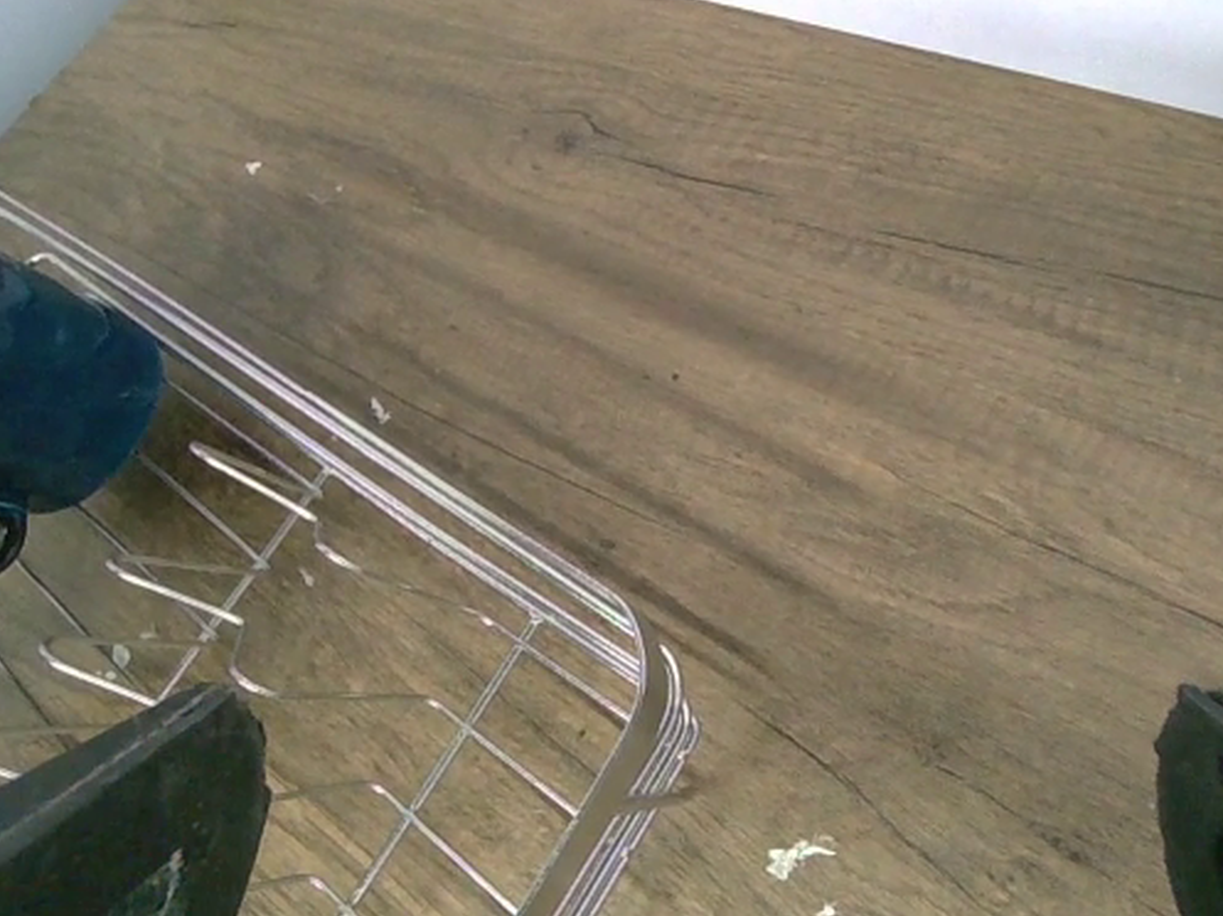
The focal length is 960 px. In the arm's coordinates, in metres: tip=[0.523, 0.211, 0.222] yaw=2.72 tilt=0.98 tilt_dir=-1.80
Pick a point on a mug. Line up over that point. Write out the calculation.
Mug: at (35, 380)
Going straight down, the gripper lands at: (904, 871)
Error right in the image ≈ -0.295 m
Error up in the image ≈ 0.160 m
Image right, in the arm's axes = (cos(yaw), sin(yaw)) = (cos(2.72), sin(2.72)) = (-0.912, 0.409)
Image up, in the arm's axes = (-sin(yaw), cos(yaw)) = (-0.409, -0.912)
Move = error right × image right + error up × image up = -0.295 × (-0.912, 0.409) + 0.160 × (-0.409, -0.912) = (0.204, -0.267) m
New position = tip + move = (0.523, 0.211) + (0.204, -0.267) = (0.727, -0.056) m
Length of the move = √(0.204² + (-0.267)²) = 0.336 m
Lined up to begin with (within 0.02 m)? 0.336 ≥ 0.02, so no
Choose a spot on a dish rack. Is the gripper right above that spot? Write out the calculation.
Dish rack: at (483, 730)
Going straight down, the gripper lands at: (904, 871)
Error right in the image ≈ -0.134 m
Error up in the image ≈ 0.043 m
Image right, in the arm's axes = (cos(yaw), sin(yaw)) = (cos(2.72), sin(2.72)) = (-0.912, 0.409)
Image up, in the arm's axes = (-sin(yaw), cos(yaw)) = (-0.409, -0.912)
Move = error right × image right + error up × image up = -0.134 × (-0.912, 0.409) + 0.043 × (-0.409, -0.912) = (0.105, -0.094) m
New position = tip + move = (0.523, 0.211) + (0.105, -0.094) = (0.628, 0.117) m
Length of the move = √(0.105² + (-0.094)²) = 0.141 m
Lined up (within 0.02 m)? 0.141 ≥ 0.02, so no
